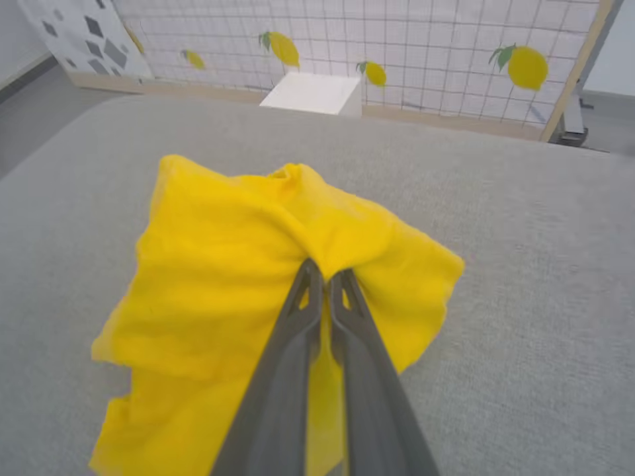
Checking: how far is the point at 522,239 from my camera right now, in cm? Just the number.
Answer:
24.7
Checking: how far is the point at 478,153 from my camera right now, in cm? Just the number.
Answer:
31.5
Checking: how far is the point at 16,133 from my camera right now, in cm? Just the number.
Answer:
122.1
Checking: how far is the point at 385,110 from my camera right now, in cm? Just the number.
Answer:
86.9
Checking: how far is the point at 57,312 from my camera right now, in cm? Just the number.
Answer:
27.1
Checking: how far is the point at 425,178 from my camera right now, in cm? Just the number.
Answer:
30.0
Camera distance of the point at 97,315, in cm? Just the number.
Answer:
26.0
